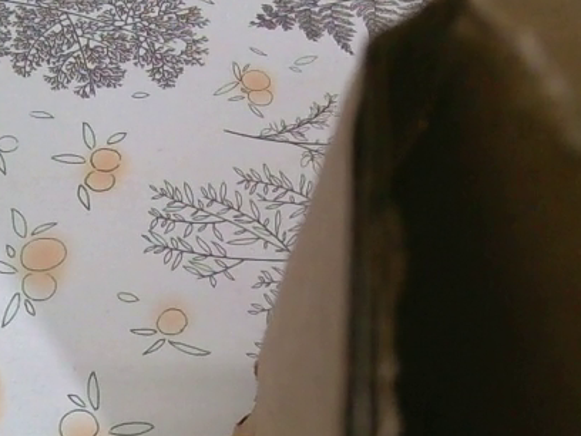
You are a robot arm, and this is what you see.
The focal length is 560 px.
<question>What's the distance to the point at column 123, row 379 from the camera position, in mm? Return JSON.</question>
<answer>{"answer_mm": 144}</answer>
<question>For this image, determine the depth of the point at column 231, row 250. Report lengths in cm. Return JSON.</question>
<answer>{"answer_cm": 16.9}</answer>
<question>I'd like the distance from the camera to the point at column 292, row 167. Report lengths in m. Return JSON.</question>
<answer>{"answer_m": 0.187}</answer>
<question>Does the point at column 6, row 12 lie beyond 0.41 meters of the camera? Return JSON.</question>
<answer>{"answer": false}</answer>
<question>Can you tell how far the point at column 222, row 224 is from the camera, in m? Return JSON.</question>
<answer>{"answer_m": 0.172}</answer>
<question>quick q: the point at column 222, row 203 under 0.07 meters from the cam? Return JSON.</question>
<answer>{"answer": false}</answer>
